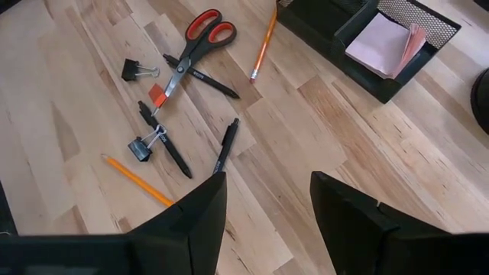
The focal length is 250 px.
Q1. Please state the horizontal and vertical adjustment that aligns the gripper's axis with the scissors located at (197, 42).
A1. left by 90 mm / up by 60 mm

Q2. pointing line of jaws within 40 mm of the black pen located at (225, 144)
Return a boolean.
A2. false

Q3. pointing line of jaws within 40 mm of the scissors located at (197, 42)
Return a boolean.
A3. false

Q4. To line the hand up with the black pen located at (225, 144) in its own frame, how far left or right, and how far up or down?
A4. left by 43 mm / down by 70 mm

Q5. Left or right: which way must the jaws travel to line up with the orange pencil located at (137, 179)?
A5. left

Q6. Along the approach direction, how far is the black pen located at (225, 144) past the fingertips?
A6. around 215 mm

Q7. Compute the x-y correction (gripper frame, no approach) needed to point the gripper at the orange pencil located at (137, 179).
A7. left by 165 mm / down by 118 mm

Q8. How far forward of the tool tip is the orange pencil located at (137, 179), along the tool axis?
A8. around 204 mm

